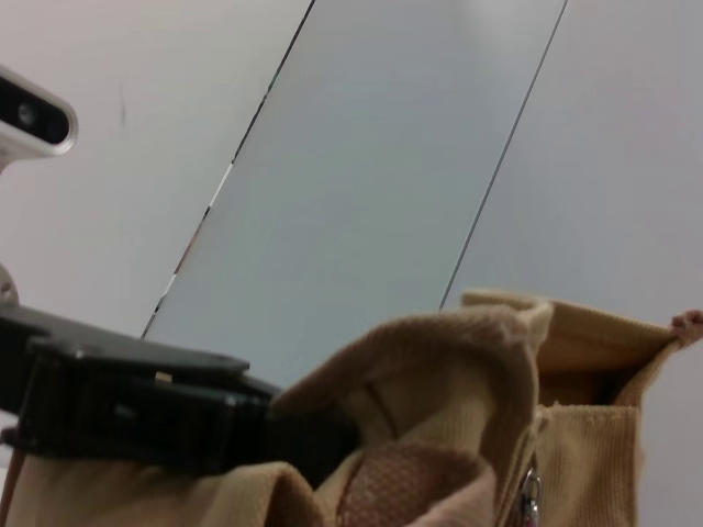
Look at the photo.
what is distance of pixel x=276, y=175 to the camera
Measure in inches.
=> Depth: 32.6 inches.
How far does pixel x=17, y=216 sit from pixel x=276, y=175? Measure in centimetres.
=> ~29.2 centimetres
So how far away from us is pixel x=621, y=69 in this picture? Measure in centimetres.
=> That's 63.9 centimetres.
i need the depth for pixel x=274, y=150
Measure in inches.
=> Estimated at 33.4 inches.
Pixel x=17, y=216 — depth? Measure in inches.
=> Roughly 28.8 inches.
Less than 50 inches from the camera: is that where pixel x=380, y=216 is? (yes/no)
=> yes
